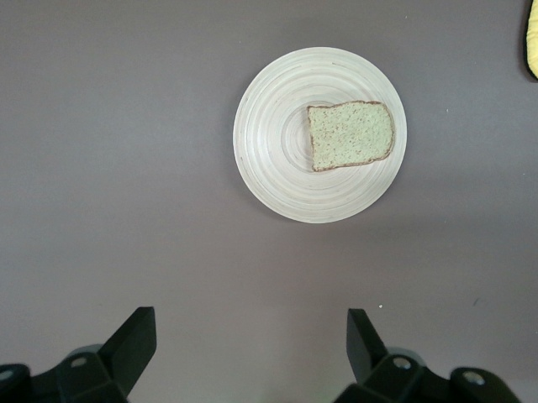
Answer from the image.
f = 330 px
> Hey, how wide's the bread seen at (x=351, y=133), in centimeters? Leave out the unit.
14.2
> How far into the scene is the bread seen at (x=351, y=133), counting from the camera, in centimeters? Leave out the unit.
56.9
